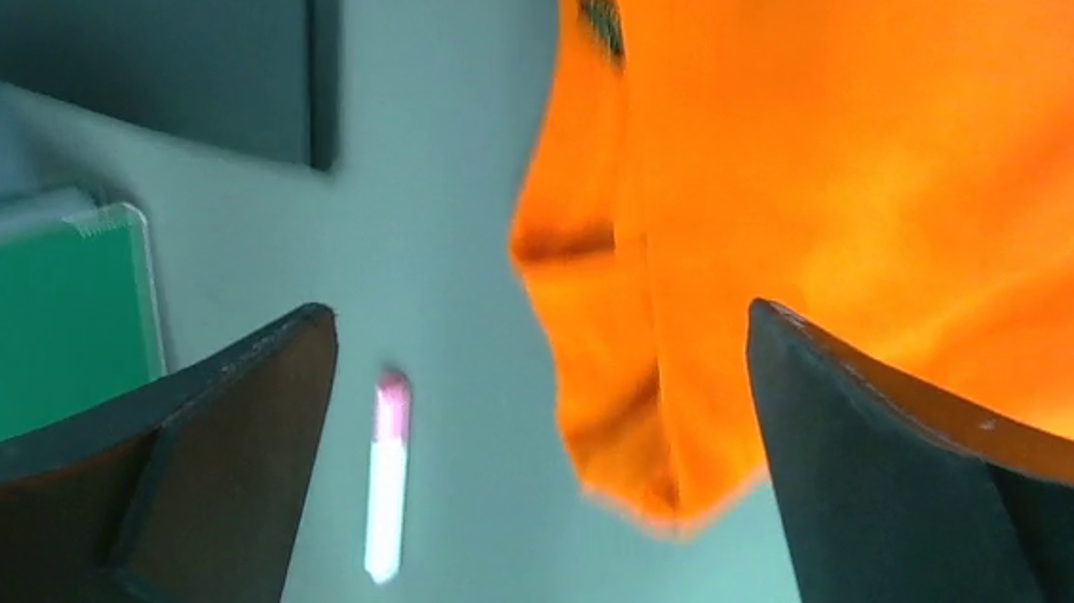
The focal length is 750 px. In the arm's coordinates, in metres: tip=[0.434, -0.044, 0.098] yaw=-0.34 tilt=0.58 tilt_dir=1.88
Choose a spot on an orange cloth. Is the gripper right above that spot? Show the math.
Orange cloth: at (862, 118)
Where the gripper would land: (632, 197)
Offset right in the picture ≈ 0.055 m
Offset up in the picture ≈ 0.029 m
Picture right, in the arm's axes = (cos(yaw), sin(yaw)) = (cos(-0.34), sin(-0.34)) = (0.943, -0.333)
Picture up, in the arm's axes = (-sin(yaw), cos(yaw)) = (0.333, 0.943)
Move = offset right · picture right + offset up · picture up = 0.055 · (0.943, -0.333) + 0.029 · (0.333, 0.943) = (0.062, 0.009) m
Goal = tip + move = (0.434, -0.044) + (0.062, 0.009) = (0.496, -0.035) m
Length of the move = √(0.062² + 0.009²) = 0.063 m
Lined up (within 0.02 m)? 0.063 ≥ 0.02, so no
